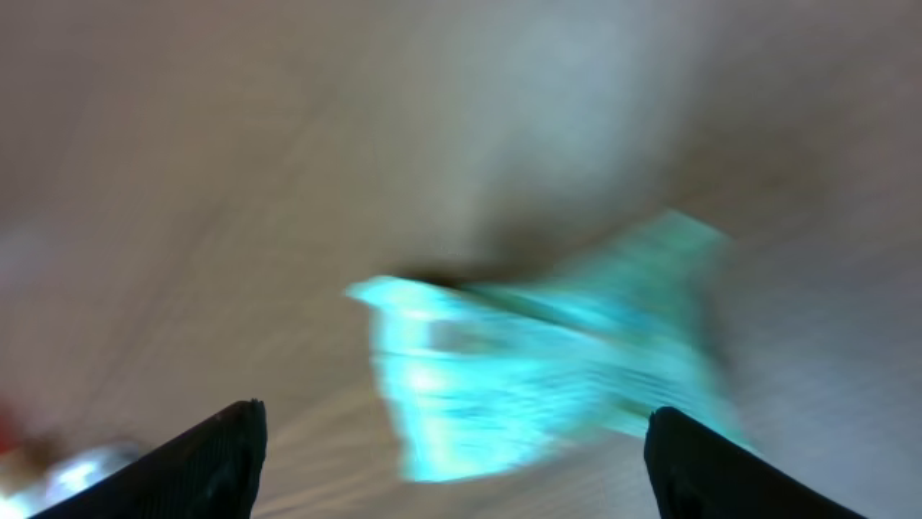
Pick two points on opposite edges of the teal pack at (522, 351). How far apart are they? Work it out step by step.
Real span ~ 14.1 cm
Edge pixels: (376, 372), (701, 327)
Span in the image = sqrt((701 - 376)**2 + (372 - 327)**2) = 328 px
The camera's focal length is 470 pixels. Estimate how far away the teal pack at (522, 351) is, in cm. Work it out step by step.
Depth = focal length * real span / span in the image = 470 * 14.1 / 328 = 20.2 cm
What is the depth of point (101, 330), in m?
0.288
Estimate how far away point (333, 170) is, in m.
0.203
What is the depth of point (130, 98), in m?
0.232
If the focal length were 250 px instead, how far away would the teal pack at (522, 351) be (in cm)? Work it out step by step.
Depth = focal length * real span / span in the image = 250 * 14.1 / 328 = 10.7 cm
